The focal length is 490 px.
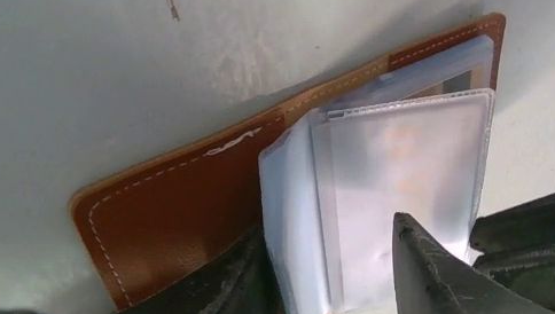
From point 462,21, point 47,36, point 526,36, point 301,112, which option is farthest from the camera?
point 526,36

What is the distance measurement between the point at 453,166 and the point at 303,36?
66 millimetres

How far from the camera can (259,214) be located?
0.501 feet

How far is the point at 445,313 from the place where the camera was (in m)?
0.072

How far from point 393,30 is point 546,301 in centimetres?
10.4

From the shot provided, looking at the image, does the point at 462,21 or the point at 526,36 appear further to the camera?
the point at 526,36

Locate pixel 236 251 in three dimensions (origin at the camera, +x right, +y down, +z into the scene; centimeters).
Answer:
(-0.9, 2.1, 11.2)

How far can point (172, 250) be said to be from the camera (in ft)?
0.457

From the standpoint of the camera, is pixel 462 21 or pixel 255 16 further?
pixel 462 21

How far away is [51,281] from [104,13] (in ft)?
0.211

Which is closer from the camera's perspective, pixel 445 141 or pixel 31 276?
pixel 31 276

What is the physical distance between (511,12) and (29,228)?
0.184 meters

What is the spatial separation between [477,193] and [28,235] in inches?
5.32

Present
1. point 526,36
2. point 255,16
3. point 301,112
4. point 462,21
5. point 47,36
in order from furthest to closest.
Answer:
point 526,36 > point 462,21 > point 301,112 > point 255,16 > point 47,36

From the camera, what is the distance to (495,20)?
0.602ft

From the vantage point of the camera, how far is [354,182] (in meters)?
0.156

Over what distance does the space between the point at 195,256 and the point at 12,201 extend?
0.051 metres

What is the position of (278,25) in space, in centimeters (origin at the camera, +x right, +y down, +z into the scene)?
(0.1, -3.4, 12.9)

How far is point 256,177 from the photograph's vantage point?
0.145 meters

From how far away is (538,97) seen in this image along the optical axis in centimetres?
23.9

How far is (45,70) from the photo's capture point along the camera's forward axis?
0.336 feet

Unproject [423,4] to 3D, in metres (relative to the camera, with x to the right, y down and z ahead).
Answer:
(0.048, -0.050, 0.157)

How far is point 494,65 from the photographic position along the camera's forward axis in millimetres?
197
